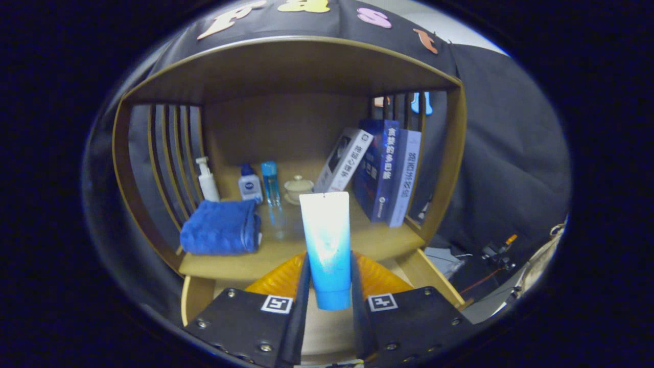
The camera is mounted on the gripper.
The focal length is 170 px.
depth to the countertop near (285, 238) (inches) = 13.3
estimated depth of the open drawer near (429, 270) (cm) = 26.9
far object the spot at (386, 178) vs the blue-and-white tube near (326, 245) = spot at (386, 178)
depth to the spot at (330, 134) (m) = 0.496
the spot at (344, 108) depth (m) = 0.465
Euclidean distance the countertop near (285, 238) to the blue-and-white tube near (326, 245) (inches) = 9.7
